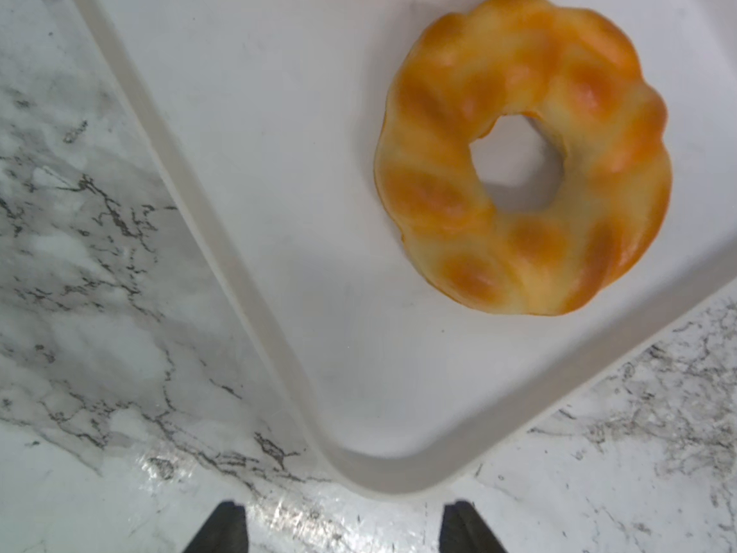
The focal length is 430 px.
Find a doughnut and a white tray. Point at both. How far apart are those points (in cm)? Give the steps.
Doughnut: at (526, 57), depth ≈ 14.5 cm
White tray: at (256, 33), depth ≈ 15.7 cm
Difference in the image plane ≈ 9.4 cm
Depth difference = 15.7 − 14.5 = 1.2 cm
Distance = √(difference in the image plane² + depth difference²) = √(9.4² + 1.2²) = 9.5 cm
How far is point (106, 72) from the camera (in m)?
0.143
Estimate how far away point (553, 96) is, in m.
0.150
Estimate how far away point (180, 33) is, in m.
0.155
